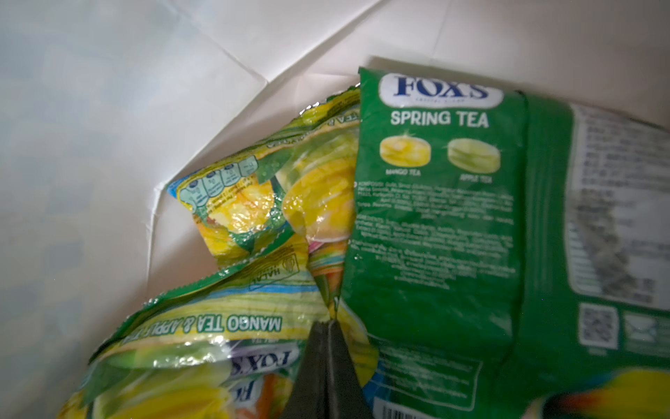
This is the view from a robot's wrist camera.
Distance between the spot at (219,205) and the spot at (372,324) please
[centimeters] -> ~7.5 cm
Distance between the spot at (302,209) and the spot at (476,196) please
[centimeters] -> ~6.5 cm
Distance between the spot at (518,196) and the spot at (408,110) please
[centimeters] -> ~4.8 cm
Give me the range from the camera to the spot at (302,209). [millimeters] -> ~96 mm
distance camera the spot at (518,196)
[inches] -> ~3.2 in
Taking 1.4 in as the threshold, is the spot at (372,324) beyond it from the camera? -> Yes
